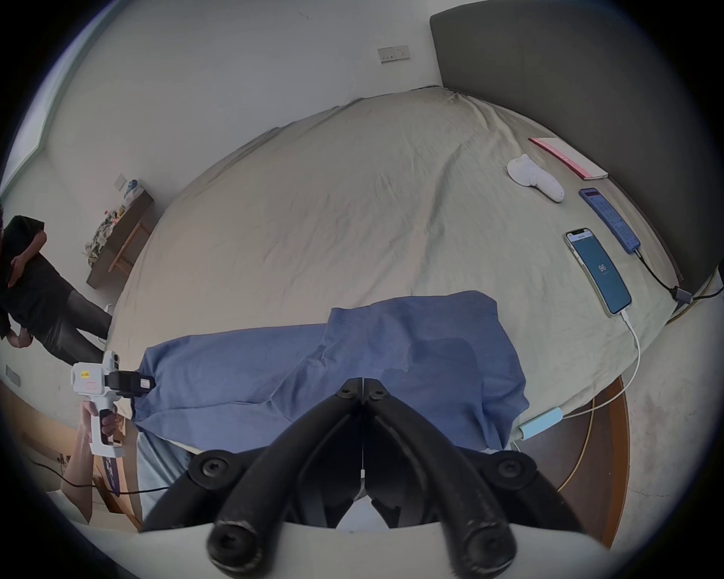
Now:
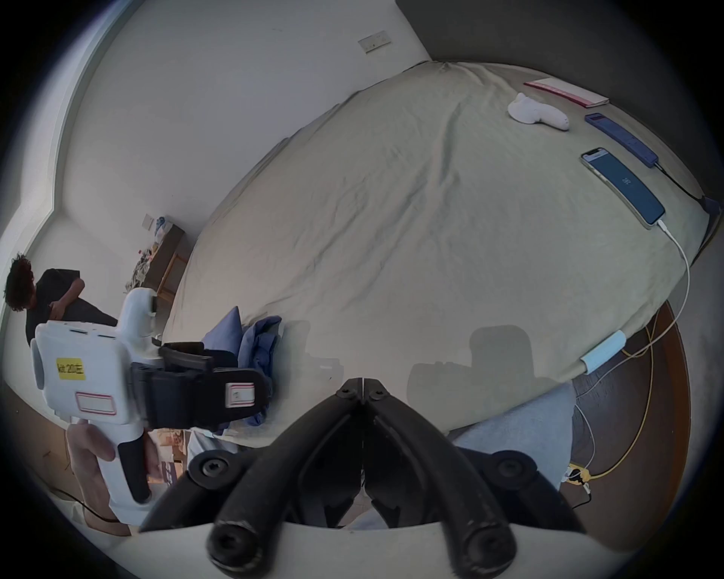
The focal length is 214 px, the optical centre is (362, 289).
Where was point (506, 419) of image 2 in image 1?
hidden
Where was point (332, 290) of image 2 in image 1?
[299, 322]
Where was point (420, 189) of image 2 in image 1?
[404, 235]
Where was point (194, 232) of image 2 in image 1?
[162, 202]
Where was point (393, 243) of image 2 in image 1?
[367, 288]
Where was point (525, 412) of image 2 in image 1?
hidden
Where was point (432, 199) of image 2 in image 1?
[413, 250]
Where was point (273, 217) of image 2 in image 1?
[247, 217]
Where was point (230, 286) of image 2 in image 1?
[191, 282]
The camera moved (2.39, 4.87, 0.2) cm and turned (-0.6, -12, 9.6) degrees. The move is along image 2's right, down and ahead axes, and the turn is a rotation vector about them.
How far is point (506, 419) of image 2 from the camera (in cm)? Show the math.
In image 1: hidden, so can't triangulate
Estimated depth ≈ 12.4 cm
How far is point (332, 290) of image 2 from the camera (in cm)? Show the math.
In image 1: (299, 322)
Lens distortion: small
With the camera's turn undone = (299, 322) rotated by (0.6, 12, -9.6) degrees = (351, 325)
Parallax in y = 325 − 290 = 35 px
Pixels from centre = 325 − 289 = 36 px
Depth = (focal length × move down − pixels from centre × move ahead) / parallax = (214 × 4.87 − 36 × 0.2) / 35 = (1042.18 − 7.2) / 35 = 1034.98 / 35 = 29.6 cm
